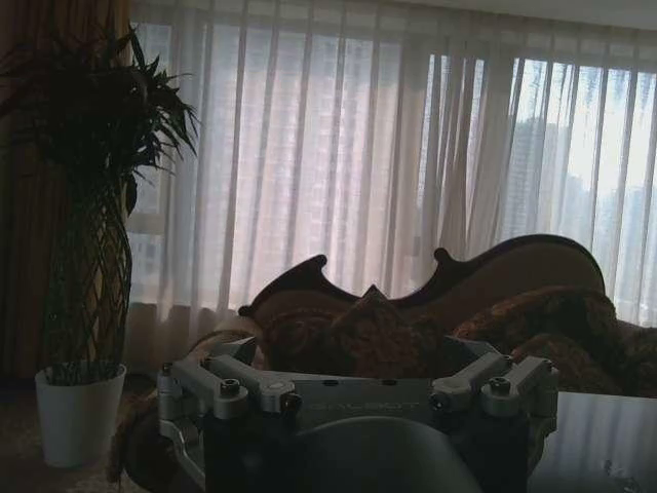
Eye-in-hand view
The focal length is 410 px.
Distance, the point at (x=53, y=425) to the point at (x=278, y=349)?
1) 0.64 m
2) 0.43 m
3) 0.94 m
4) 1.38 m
3
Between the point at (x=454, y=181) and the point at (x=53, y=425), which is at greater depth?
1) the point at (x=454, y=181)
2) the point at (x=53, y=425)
1
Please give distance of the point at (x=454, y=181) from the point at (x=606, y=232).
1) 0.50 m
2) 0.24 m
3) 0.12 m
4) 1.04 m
4
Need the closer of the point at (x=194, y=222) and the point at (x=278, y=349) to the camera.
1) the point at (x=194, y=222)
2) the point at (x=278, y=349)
2
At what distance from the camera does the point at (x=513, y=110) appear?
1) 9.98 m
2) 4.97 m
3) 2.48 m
3
